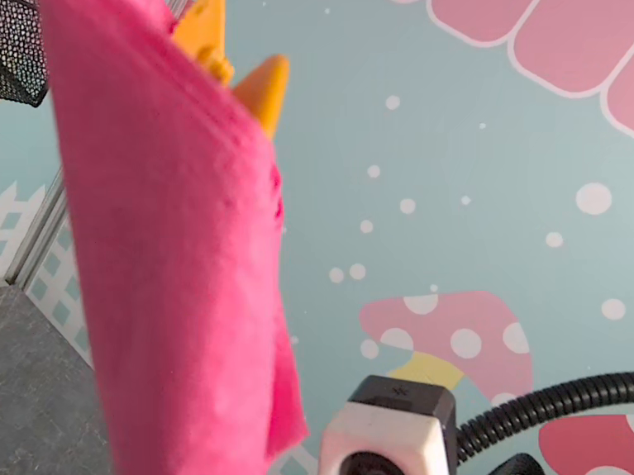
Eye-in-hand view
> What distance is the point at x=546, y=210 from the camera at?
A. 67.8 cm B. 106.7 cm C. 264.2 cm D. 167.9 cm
A. 67.8 cm
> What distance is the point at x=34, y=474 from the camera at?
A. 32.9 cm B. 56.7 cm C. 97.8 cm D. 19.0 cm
B. 56.7 cm
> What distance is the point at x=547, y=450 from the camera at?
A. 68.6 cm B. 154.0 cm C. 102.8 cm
A. 68.6 cm
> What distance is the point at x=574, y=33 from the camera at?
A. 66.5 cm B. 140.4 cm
A. 66.5 cm
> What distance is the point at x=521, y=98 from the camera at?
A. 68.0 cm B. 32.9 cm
A. 68.0 cm
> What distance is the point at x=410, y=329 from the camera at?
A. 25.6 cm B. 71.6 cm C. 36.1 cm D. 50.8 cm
B. 71.6 cm
